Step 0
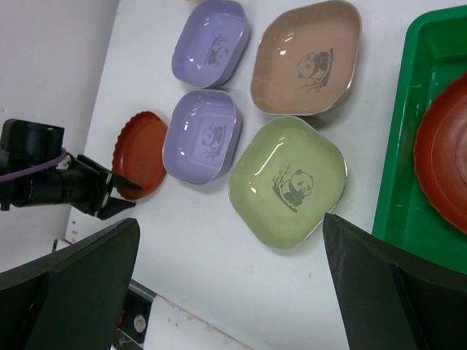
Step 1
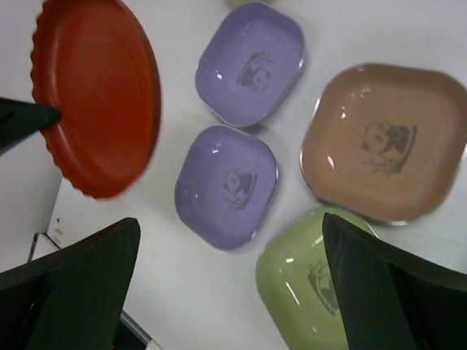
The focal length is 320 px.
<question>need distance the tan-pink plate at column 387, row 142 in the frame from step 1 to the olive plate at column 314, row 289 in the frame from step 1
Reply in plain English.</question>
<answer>The distance separating the tan-pink plate at column 387, row 142 in the frame from step 1 and the olive plate at column 314, row 289 in the frame from step 1 is roughly 0.176 m.</answer>
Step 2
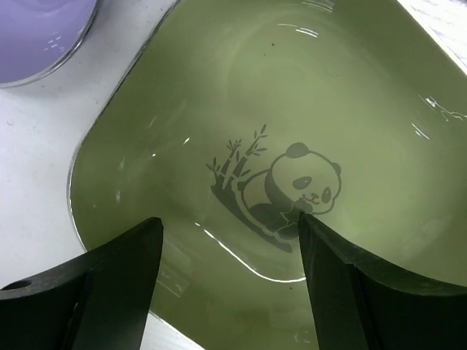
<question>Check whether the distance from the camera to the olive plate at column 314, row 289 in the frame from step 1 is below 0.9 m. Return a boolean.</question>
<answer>true</answer>
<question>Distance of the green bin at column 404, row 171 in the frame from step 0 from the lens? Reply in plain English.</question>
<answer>The range from the camera to the green bin at column 404, row 171 in the frame from step 0 is 0.293 m.</answer>
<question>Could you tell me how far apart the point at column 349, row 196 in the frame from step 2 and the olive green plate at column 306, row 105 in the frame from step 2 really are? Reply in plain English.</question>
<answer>The direct distance between the point at column 349, row 196 in the frame from step 2 and the olive green plate at column 306, row 105 in the frame from step 2 works out to 0.044 m.</answer>
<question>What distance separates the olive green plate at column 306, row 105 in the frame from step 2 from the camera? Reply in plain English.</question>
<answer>The olive green plate at column 306, row 105 in the frame from step 2 sits 0.131 m from the camera.</answer>
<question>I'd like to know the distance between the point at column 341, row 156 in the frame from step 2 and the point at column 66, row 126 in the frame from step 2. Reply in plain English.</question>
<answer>In the real scene, the point at column 341, row 156 in the frame from step 2 and the point at column 66, row 126 in the frame from step 2 are separated by 0.125 m, point to point.</answer>
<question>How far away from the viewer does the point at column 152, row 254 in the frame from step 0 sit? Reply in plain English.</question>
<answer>Along the camera's viewing axis, the point at column 152, row 254 in the frame from step 0 is 0.566 m out.</answer>
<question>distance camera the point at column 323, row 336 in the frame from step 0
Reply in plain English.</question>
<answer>The image puts the point at column 323, row 336 in the frame from step 0 at a depth of 0.353 m.</answer>
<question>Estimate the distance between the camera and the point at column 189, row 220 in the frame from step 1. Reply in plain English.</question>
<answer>Seen from the camera, the point at column 189, row 220 in the frame from step 1 lies at a depth of 0.438 m.</answer>
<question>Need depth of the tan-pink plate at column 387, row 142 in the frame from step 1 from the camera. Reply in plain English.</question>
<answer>In camera coordinates, the tan-pink plate at column 387, row 142 in the frame from step 1 has a depth of 0.324 m.</answer>
